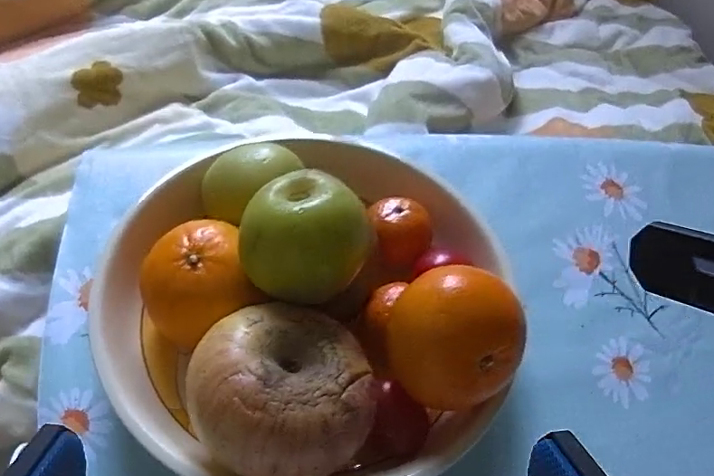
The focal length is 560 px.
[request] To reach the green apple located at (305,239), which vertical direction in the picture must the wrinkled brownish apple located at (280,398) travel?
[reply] up
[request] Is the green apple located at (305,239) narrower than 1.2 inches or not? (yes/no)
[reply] no
